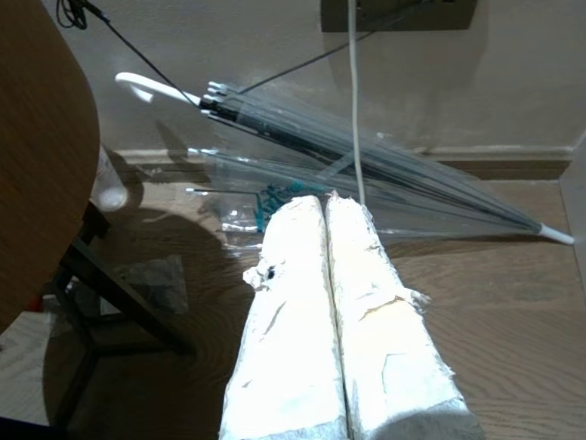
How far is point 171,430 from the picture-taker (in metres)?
0.701

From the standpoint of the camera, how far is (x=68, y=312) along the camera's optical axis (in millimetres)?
739

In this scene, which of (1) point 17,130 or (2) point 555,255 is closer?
(1) point 17,130

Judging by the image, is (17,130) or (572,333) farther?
(572,333)

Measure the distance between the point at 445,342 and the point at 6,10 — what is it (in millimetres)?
682

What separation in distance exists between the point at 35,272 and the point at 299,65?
0.449m

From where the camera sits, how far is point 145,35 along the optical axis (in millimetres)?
620

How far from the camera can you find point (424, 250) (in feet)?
2.623

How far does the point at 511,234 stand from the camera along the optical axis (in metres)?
0.800

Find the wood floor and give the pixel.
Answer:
[498,323]

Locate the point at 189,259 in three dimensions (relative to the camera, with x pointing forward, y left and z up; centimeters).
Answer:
(81.2, 17.5, -6.7)

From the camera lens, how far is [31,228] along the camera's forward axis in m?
0.308

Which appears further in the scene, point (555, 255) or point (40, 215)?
point (555, 255)

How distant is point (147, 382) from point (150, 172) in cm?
36.1

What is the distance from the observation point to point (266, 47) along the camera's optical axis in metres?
0.632

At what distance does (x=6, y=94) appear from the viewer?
0.893ft

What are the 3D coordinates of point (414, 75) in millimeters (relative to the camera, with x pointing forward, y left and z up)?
(669, -162, 193)

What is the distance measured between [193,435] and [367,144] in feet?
1.615
